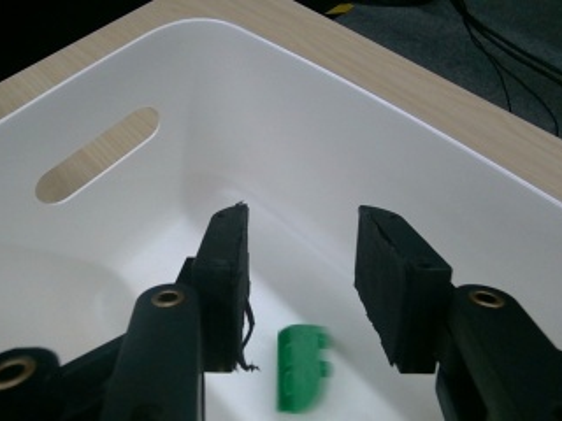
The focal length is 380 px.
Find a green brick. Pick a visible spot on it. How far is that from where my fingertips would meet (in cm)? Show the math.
Where the fingertips would meet: pixel (299, 232), depth: about 11.2 cm
Green brick: pixel (301, 367), depth: about 23.7 cm
Ahead = object depth - fingertip depth = 23.7 - 11.2 = 12.5 cm
Right of the fingertips: about 1.1 cm
Down from the fingertips: about 9.2 cm
Total distance = sqrt(ahead^2 + right^2 + down^2) = sqrt(12.5^2 + 1.1^2 + 9.2^2) = 15.6 cm
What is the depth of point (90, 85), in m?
0.19
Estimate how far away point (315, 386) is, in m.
0.24
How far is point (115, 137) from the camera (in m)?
0.36
